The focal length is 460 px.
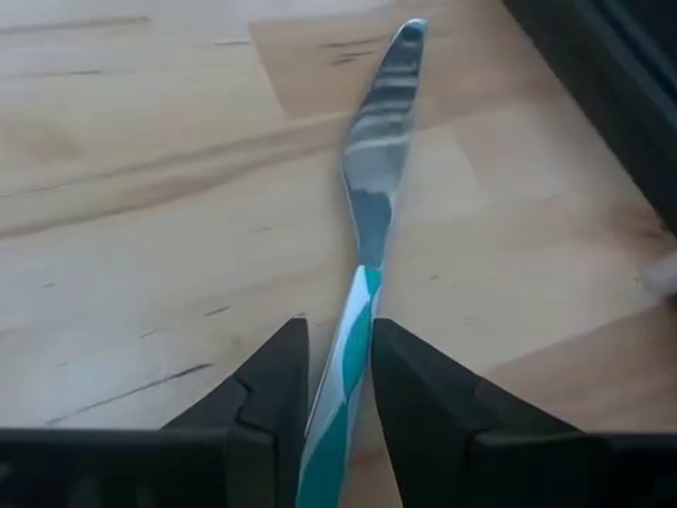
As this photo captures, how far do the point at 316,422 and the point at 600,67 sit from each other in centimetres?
15.1

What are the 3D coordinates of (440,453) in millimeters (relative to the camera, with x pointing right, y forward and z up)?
(15, 69, -29)

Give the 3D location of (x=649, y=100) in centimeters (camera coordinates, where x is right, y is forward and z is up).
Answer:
(9.7, 15.4, 4.8)

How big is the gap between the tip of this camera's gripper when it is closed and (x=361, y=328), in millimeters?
6

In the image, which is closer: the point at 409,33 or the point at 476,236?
the point at 476,236

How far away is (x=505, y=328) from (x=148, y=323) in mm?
92

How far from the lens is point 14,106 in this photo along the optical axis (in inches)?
4.82

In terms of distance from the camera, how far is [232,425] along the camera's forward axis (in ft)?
0.191

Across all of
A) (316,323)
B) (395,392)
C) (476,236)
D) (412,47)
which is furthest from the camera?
(412,47)

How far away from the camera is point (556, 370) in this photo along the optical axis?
0.125 m

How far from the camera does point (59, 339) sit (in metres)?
0.100

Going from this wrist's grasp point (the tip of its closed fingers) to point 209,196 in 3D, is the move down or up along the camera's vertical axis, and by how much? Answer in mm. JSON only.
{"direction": "up", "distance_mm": 35}

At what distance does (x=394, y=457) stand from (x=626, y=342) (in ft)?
0.271

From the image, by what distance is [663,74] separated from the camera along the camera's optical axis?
0.161 metres

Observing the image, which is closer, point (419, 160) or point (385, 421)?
point (385, 421)

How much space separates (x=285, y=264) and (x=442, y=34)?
0.111 m

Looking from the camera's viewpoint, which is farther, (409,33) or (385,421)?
(409,33)

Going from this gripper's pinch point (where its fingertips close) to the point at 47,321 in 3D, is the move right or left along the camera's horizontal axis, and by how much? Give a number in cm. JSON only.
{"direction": "left", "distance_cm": 6.8}

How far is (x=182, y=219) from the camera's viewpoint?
12.0cm

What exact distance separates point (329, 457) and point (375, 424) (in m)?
0.015

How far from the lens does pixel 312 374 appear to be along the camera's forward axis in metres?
0.110

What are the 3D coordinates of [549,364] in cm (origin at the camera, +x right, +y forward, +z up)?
(5.5, 12.5, -2.9)

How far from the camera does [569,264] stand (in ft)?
0.461

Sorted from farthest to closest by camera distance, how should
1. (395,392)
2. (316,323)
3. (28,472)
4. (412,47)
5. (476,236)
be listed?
(412,47), (476,236), (316,323), (395,392), (28,472)

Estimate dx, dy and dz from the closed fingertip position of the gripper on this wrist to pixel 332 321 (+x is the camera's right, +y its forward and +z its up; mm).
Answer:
(-2, 8, 2)

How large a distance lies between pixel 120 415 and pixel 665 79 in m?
0.191

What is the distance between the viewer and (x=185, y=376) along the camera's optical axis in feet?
0.340
